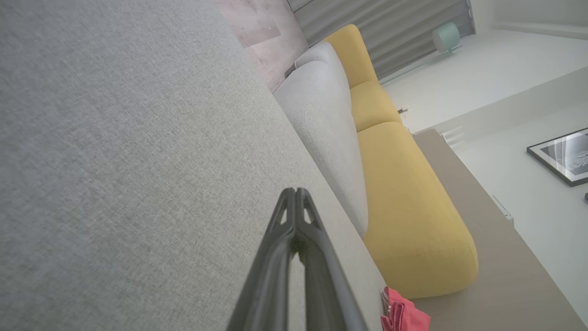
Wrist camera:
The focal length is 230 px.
The z-distance from the camera to pixel (183, 124) is 185 mm.
Looking at pixel (415, 276) and pixel (112, 125), the camera sits closer to pixel (112, 125).
From the camera's viewpoint, the closer of pixel (539, 44) and pixel (377, 253) is pixel (377, 253).
